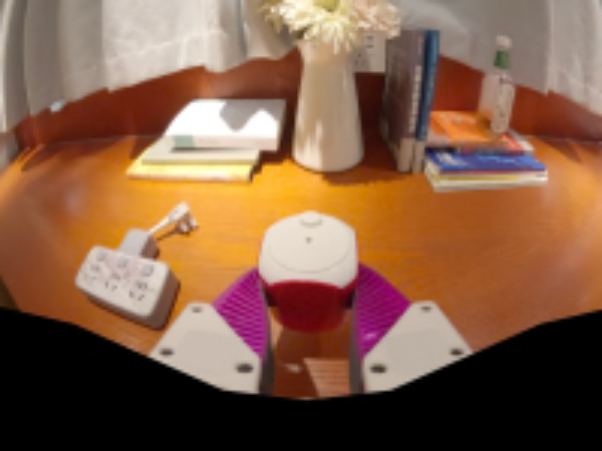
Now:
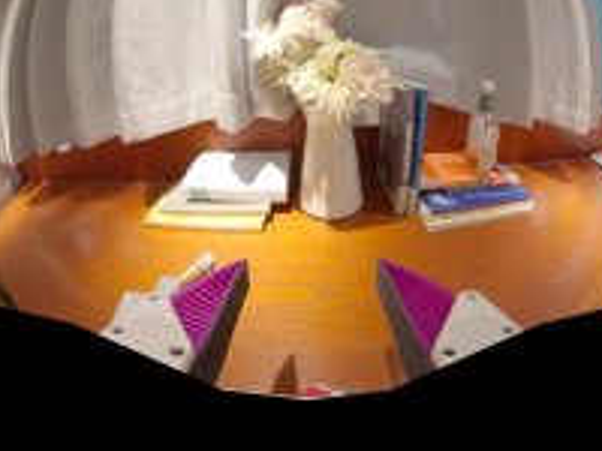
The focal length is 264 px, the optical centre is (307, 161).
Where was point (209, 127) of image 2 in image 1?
[200, 74]
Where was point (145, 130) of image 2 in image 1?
[131, 76]
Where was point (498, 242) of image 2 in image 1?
[511, 212]
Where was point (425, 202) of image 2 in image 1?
[432, 160]
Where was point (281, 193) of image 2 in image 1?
[271, 141]
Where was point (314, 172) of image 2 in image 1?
[308, 118]
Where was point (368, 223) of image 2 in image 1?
[368, 179]
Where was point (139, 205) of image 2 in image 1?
[125, 159]
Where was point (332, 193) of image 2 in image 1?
[328, 142]
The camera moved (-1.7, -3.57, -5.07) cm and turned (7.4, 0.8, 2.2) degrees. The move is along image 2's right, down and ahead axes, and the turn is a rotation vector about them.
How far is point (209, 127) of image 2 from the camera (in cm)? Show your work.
Same point in image 1: (200, 74)
Lens distortion: too large to triangulate
Depth: about 61.6 cm
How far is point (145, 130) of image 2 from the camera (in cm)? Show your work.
Same point in image 1: (131, 76)
Lens distortion: too large to triangulate
Depth: about 47.2 cm
